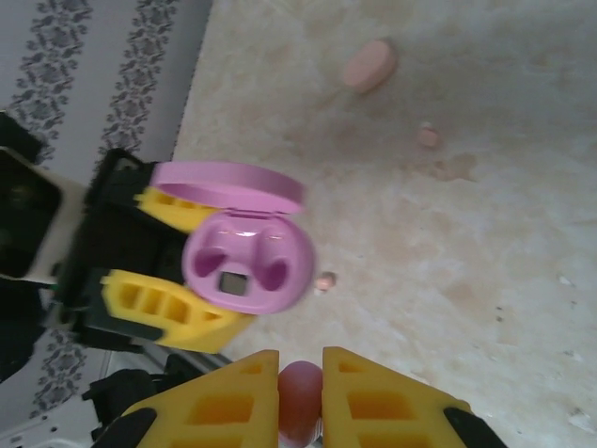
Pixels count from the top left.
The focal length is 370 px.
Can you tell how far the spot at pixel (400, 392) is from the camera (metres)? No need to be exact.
0.07 metres

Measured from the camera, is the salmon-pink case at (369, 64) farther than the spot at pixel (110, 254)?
yes

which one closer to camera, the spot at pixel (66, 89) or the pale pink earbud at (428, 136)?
the pale pink earbud at (428, 136)

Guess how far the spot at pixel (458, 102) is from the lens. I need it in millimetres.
355 millimetres

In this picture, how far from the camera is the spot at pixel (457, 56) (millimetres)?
363 millimetres

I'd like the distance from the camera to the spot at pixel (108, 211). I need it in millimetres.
183 millimetres

